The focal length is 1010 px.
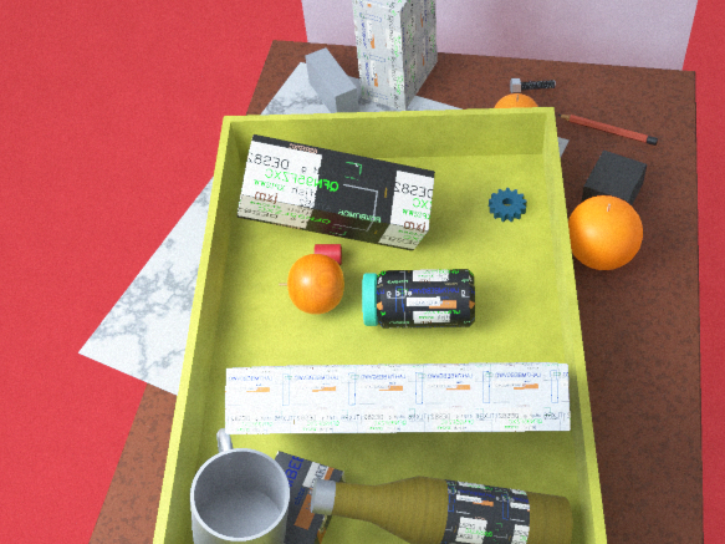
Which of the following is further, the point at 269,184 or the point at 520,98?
the point at 520,98

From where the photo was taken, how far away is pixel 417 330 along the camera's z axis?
1.116m

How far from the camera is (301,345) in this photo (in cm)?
111.5

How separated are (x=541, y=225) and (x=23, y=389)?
54.05 inches

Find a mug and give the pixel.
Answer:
(239, 508)

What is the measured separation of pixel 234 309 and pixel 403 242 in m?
0.206

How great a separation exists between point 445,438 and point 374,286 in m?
0.175

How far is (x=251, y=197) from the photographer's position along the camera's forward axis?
108.9 cm

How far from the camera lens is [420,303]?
1071mm

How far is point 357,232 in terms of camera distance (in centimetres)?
114.7

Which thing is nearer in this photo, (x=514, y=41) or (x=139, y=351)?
(x=139, y=351)

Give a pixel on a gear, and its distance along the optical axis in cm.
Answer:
[506, 211], 119.3 cm

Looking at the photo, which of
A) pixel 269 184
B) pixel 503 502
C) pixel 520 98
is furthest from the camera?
pixel 520 98

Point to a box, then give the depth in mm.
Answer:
[336,193], 1108 mm

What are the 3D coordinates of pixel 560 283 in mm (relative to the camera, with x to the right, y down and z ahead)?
(216, 12, 1103)

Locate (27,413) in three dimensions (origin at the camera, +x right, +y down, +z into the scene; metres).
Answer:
(-0.691, 0.292, 2.122)

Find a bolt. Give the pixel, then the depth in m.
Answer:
(530,85), 1.320 m

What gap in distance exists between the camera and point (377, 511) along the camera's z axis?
0.901 metres

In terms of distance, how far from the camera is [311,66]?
132.4cm

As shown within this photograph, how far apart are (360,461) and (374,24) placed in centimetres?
53.1

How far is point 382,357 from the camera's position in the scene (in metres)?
1.098
